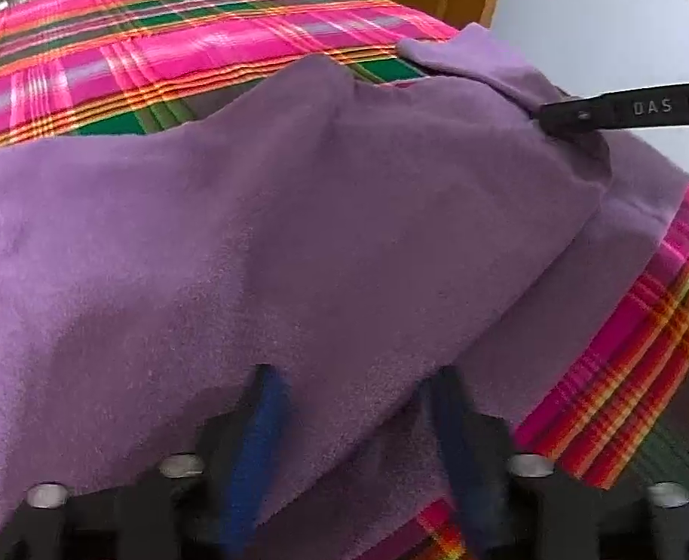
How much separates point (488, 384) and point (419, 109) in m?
0.163

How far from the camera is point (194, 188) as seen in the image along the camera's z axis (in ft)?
0.574

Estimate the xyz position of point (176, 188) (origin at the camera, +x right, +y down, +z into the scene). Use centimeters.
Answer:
(-6.7, -3.6, 17.4)

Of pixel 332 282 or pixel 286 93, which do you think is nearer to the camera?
pixel 332 282

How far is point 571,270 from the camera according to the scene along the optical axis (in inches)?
7.09

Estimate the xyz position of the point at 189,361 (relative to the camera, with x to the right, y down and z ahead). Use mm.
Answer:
(-43, 23, 124)

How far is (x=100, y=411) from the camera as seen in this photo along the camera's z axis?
111mm

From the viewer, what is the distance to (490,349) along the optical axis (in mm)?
149

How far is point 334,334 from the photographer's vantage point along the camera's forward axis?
0.456 feet

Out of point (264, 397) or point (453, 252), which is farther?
point (453, 252)

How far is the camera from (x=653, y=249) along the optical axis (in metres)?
0.204

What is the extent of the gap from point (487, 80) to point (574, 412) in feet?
0.798

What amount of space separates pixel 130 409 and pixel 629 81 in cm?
117.3

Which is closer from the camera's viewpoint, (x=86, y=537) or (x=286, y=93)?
(x=86, y=537)

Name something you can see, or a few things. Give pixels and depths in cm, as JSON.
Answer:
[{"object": "purple garment", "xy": [139, 267], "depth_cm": 14.6}]

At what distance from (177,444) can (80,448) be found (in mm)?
28

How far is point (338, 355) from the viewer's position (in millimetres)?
135

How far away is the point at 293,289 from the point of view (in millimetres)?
146
